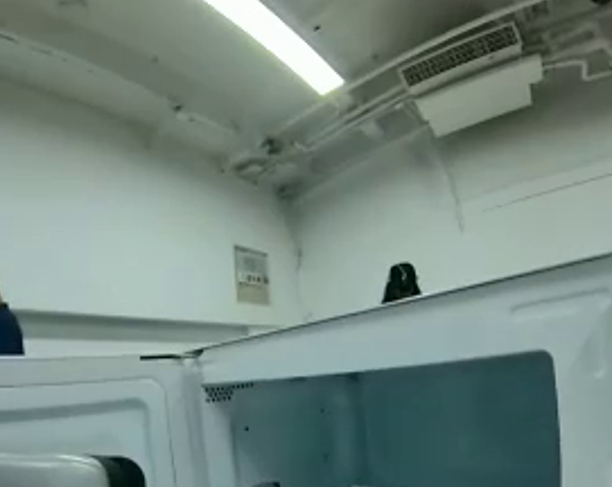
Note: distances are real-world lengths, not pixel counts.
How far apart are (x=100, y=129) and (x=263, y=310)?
2.07 metres

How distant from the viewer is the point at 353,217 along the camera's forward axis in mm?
3457

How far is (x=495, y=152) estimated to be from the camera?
2747 mm

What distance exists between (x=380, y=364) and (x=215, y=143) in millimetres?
3198

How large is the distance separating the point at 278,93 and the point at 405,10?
1.22 metres

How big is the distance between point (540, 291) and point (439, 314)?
0.05 metres

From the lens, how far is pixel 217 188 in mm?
3175

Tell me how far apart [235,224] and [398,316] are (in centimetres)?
314.4

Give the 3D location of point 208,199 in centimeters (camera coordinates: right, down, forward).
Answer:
(-86.8, -41.0, 305.6)

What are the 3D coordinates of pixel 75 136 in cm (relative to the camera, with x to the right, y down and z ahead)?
(-164.7, -83.9, 223.1)

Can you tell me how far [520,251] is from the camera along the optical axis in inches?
97.24

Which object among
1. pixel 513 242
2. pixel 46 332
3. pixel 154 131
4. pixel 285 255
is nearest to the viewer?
pixel 46 332

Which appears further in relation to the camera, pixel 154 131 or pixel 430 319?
pixel 154 131

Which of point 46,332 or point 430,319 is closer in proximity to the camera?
point 430,319

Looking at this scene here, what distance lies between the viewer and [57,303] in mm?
1831

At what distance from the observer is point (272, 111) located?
124.12 inches

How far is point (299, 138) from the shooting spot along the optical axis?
3204 mm

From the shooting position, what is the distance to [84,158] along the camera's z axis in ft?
7.36

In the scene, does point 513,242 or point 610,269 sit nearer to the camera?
point 610,269

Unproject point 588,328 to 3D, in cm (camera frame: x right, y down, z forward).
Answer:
(10.7, 2.7, 10.5)

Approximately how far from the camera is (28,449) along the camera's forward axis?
0.602 feet

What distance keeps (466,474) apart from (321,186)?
3547mm

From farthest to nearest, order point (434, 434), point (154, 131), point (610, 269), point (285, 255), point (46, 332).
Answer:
point (285, 255) > point (154, 131) > point (46, 332) > point (434, 434) > point (610, 269)
